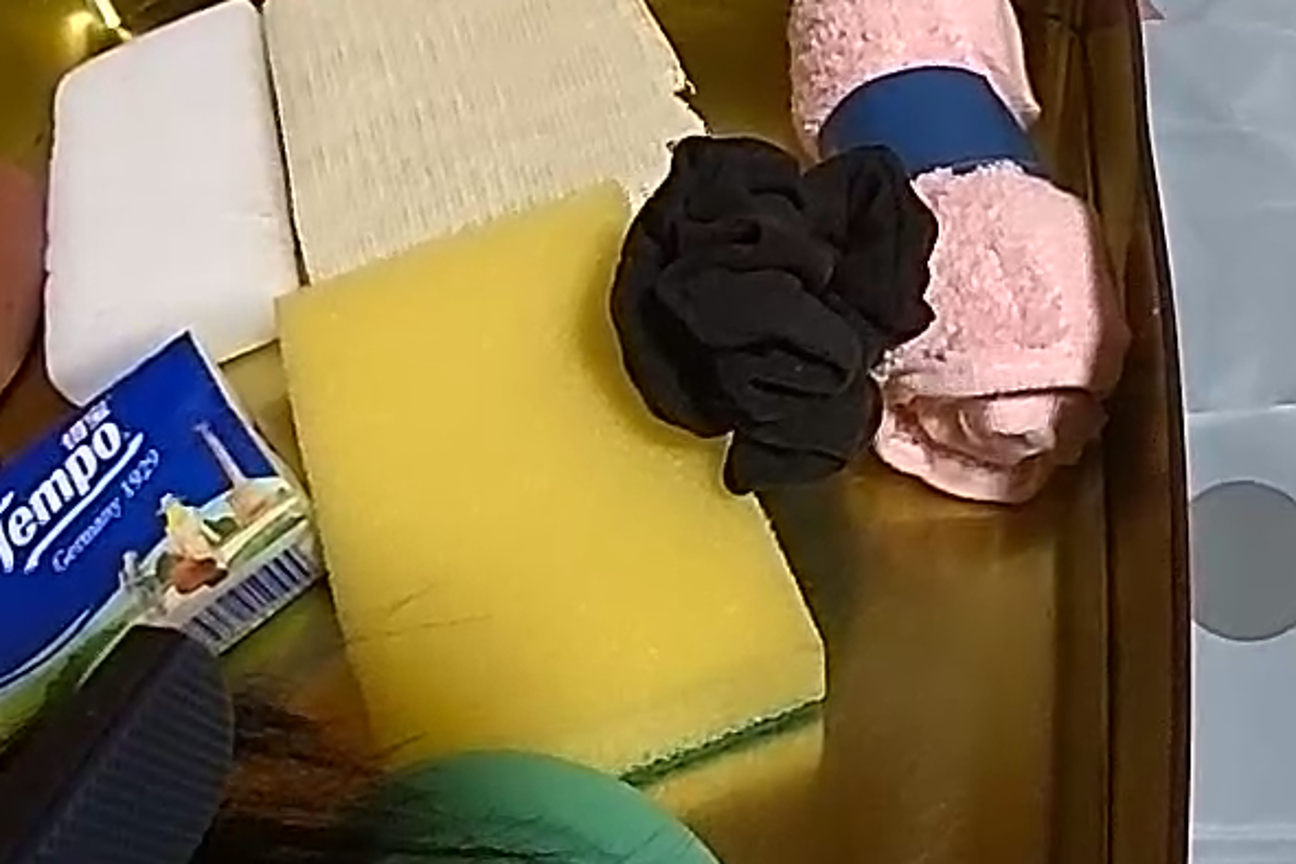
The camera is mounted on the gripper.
In the wrist camera's frame, what's the left/right, up/down and forward/back translation from the yellow sponge at (533, 485) to the white block at (169, 178)? (Unit: m)
left: 0.096, up: 0.053, forward: 0.066
Horizontally in the photo, is the path from the black scrunchie to the white block at (169, 178) to the right or to the left?
left
Which way along the image's horizontal axis does the blue tissue pack need to go to meet the black scrunchie? Reply with left or right.
right
Down or up in the picture: which way must the blue tissue pack go to end up at the white block at (169, 178)?
up
Considering only the image's vertical axis, to reach the rolled pink towel at (976, 222), which way does the blue tissue pack need to move?
up
Toward the black scrunchie at (781, 290), how far does the rolled pink towel at (976, 222) need to go in each camera direction: left/right, up/down, forward/back? (Unit: m)
left: 0.034, down: 0.010, back: 0.041
Hey, can you tell me if the black scrunchie is wider than 0.03 m? (Y/N)
Y
